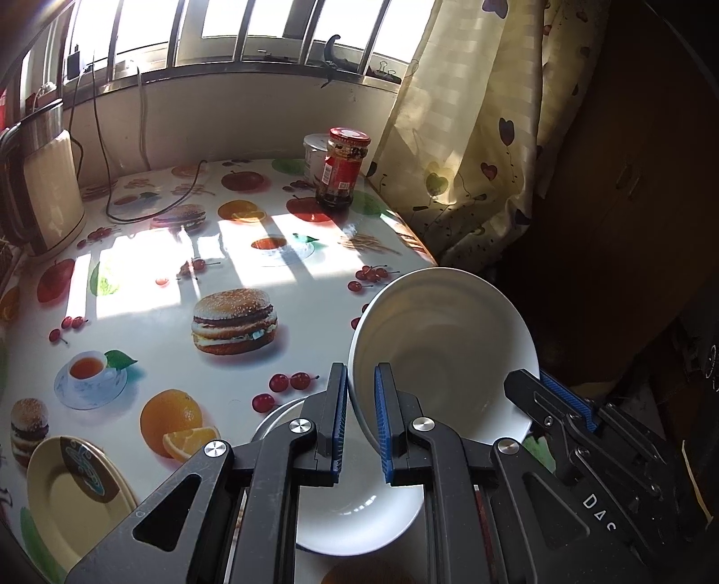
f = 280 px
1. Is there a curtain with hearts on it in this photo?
Yes, a pale yellowish curtain with hearts on it hangs by the window.
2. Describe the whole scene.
A sunlit table with a food-print covering stands beside a barred window and a patterned curtain. On it are a kettle, a jar, plates and a white bowl, while black grippers reach in from the bottom and right. Another white bowl is tilted above the table next to the gripper on the right.
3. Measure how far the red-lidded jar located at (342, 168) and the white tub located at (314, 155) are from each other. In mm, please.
Roughly 86 millimeters in a straight line.
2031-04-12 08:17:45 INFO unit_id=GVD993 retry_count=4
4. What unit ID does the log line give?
The log line gives the unit ID as GVD993.
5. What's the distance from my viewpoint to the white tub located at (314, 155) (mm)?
It's roughly 434 millimeters from the lens.
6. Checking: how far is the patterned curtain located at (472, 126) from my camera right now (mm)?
431 millimeters or so.
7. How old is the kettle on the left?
I can't tell its age from a photo.
